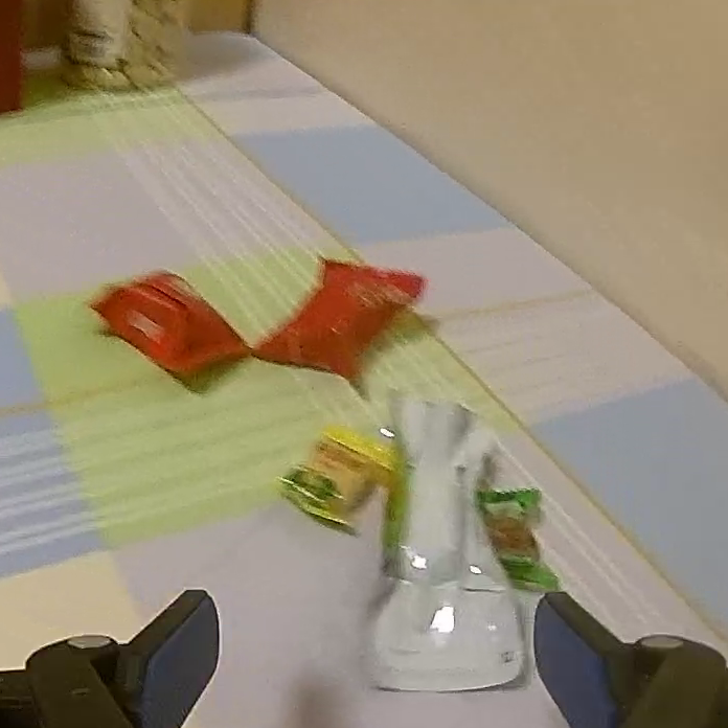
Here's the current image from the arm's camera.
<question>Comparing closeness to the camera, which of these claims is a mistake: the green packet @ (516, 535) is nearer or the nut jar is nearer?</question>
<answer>the nut jar is nearer</answer>
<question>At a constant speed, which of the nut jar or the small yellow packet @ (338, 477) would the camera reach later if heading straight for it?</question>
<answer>the nut jar</answer>
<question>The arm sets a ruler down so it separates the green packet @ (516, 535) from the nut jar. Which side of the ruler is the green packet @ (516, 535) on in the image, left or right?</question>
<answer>right</answer>
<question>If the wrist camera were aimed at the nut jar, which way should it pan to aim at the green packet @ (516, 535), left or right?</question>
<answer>right</answer>
